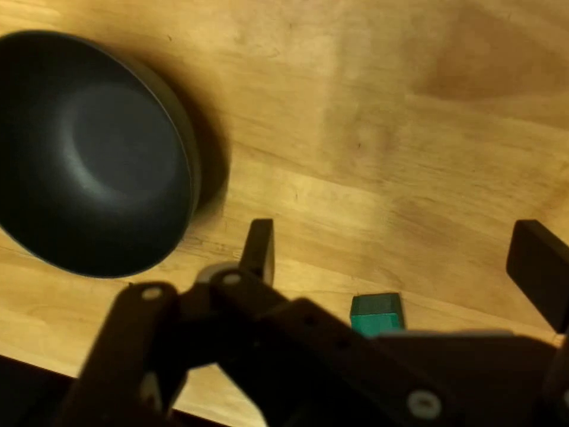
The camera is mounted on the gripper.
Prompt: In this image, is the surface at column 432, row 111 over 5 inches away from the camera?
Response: Yes

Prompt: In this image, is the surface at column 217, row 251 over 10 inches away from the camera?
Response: Yes

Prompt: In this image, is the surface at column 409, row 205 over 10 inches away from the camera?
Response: Yes

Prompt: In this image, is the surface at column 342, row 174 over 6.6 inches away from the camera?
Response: Yes

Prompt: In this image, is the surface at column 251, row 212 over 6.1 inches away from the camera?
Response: Yes

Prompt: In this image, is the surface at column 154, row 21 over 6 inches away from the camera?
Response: Yes

